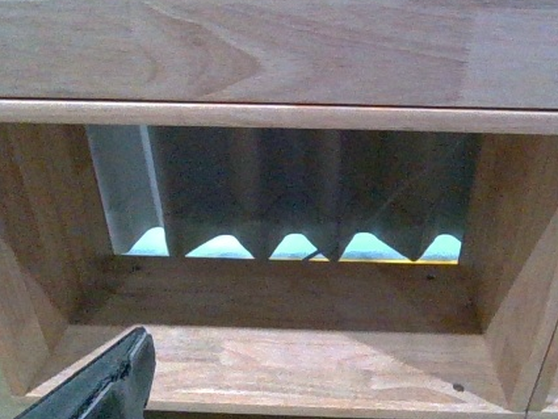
<question>So how far away from us is the spot at (454, 365) in this picture?</question>
<answer>Close to 63.5 cm.</answer>
<question>What's the range from the camera to the spot at (378, 344)?</question>
<answer>Its depth is about 66.9 cm.</answer>
<question>what depth is the spot at (280, 403) at</question>
<answer>Roughly 59.7 cm from the viewpoint.</answer>
<question>Find the depth of the spot at (408, 58).</question>
<answer>Approximately 38.4 cm.</answer>
